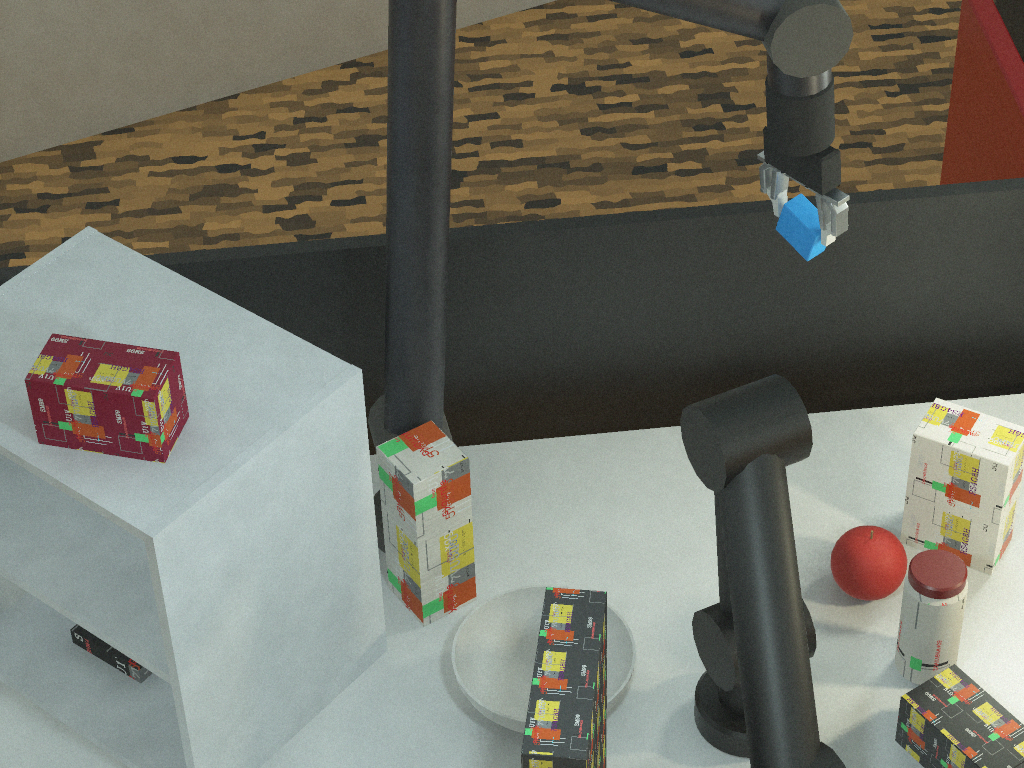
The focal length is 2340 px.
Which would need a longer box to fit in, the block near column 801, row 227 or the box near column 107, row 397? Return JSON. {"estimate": "box"}
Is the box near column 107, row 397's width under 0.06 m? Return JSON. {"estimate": false}
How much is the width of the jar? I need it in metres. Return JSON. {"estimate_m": 0.06}
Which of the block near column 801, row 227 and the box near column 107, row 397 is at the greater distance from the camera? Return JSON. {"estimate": "block"}
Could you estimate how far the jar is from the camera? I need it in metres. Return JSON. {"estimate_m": 2.25}
